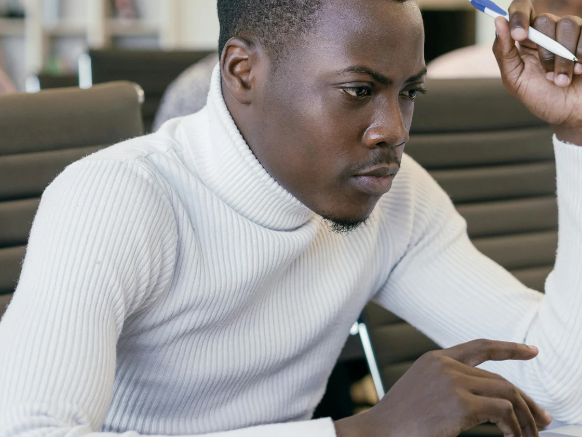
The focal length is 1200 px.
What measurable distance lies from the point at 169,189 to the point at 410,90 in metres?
0.25

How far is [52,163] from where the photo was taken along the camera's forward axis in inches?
58.8

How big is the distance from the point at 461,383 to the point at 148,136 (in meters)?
0.45

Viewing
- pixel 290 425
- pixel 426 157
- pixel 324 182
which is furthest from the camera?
pixel 426 157

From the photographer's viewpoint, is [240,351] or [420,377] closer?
[420,377]

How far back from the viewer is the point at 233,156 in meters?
1.15

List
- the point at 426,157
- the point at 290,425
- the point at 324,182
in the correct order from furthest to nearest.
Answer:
1. the point at 426,157
2. the point at 324,182
3. the point at 290,425

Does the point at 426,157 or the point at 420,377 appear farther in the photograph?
the point at 426,157

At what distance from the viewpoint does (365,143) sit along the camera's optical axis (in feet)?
3.58

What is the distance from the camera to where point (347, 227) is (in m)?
1.19

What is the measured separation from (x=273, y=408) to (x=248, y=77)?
1.14 feet

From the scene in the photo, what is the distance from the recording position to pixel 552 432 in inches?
46.0

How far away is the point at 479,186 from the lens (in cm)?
189

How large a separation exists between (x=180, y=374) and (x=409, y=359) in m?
0.62

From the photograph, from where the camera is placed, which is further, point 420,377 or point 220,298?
point 220,298

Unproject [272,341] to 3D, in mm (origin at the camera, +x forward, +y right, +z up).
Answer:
(1211, -19, -123)

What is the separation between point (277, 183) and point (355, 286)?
0.18 metres

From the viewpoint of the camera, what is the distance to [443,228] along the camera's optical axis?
139 centimetres

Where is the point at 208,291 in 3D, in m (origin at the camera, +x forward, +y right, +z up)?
(1.14, -0.08, -0.07)

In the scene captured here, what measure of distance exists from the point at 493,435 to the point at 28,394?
908mm

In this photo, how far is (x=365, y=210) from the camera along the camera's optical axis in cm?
114

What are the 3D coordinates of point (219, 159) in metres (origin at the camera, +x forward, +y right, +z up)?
(1.16, -0.07, 0.06)

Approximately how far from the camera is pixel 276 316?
1.21m
